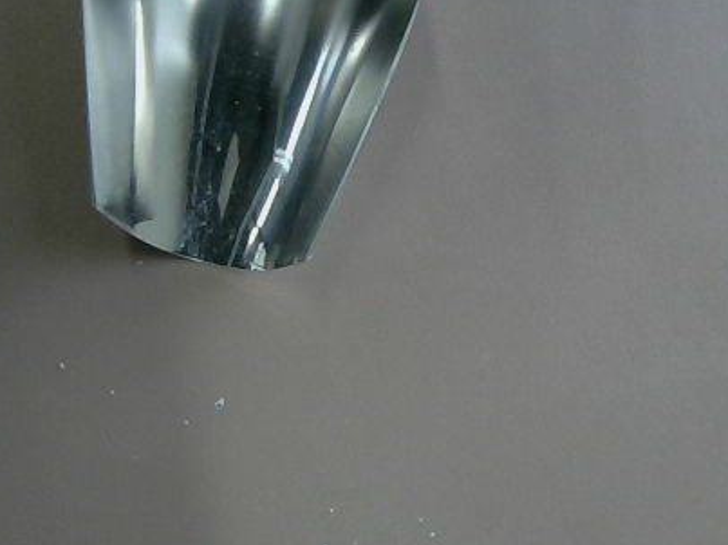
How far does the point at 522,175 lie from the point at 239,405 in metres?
0.125

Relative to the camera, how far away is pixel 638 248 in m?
0.284

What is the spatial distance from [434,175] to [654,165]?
7.6cm

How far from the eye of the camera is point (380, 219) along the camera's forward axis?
28.4cm

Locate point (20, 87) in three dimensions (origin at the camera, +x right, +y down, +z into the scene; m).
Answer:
(-0.112, -0.061, 0.280)

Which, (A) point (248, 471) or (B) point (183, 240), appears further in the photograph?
(A) point (248, 471)

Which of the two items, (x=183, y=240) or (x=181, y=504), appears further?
(x=181, y=504)

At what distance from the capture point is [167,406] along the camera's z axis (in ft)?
0.952

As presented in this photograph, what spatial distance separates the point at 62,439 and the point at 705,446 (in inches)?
8.81

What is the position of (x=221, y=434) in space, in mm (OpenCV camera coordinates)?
(-49, 56, 291)

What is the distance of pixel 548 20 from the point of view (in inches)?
10.92

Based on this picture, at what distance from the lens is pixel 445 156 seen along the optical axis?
0.282 metres

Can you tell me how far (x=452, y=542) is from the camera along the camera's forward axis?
29.4cm

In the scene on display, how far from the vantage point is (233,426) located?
0.954ft

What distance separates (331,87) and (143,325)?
0.340ft

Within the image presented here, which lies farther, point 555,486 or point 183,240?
point 555,486

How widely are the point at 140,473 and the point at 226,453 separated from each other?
30 mm

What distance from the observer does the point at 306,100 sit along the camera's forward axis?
25.7 cm

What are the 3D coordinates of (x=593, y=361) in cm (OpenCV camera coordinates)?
(8.0, 3.1, 28.8)

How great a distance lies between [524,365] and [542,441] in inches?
1.10

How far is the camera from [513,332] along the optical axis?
0.287 meters
